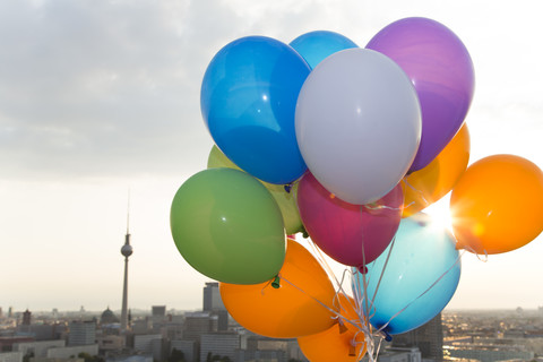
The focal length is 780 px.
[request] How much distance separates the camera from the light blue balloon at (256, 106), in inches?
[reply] Somewhere near 64.2 in.
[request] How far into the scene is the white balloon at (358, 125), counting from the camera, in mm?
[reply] It's about 1467 mm away.
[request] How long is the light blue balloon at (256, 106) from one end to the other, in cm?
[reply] It comes to about 31.1 cm.
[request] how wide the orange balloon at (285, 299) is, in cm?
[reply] The orange balloon at (285, 299): about 24.9 cm.
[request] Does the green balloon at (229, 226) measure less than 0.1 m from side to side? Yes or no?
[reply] no
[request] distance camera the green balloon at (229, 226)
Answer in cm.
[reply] Maybe 162.8 cm.
